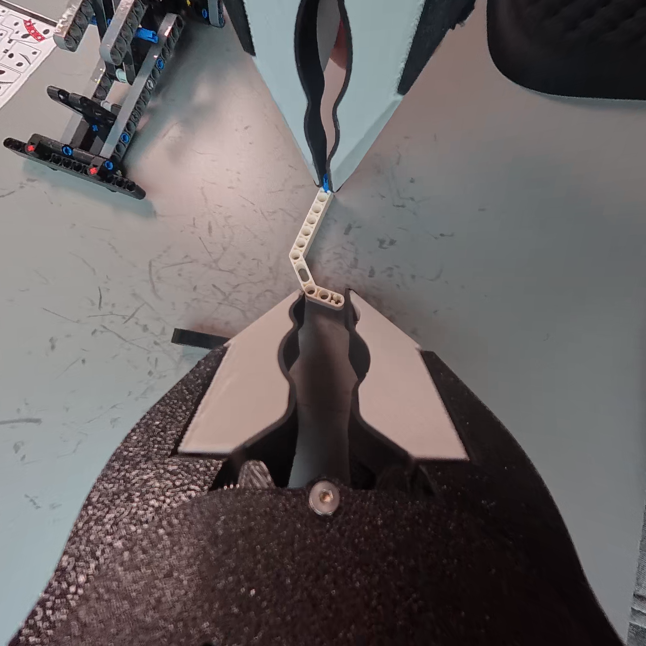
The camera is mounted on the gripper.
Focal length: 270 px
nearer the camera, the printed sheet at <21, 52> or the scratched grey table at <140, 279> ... The scratched grey table
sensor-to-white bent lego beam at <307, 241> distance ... 15.8 centimeters
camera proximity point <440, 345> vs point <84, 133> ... Point <440, 345>
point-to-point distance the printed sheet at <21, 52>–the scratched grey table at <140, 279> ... 22.7 centimeters
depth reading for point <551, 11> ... 16.8 centimeters
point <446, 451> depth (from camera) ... 6.4 centimeters
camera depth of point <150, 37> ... 16.5 centimeters
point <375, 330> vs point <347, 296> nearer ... Point <375, 330>
